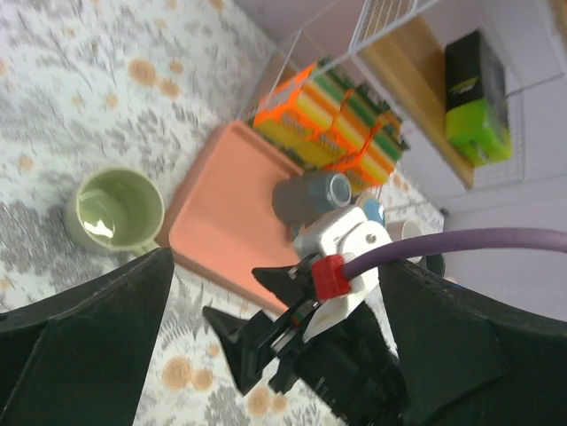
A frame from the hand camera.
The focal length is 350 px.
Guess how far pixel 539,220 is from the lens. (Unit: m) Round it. 0.86 metres
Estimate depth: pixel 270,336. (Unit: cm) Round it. 21 centimetres
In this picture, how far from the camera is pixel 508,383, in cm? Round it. 7 centimetres
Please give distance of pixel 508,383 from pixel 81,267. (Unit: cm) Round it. 43 centimetres
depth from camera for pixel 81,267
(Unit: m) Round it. 0.40 metres
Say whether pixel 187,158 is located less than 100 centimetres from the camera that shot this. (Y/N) Y
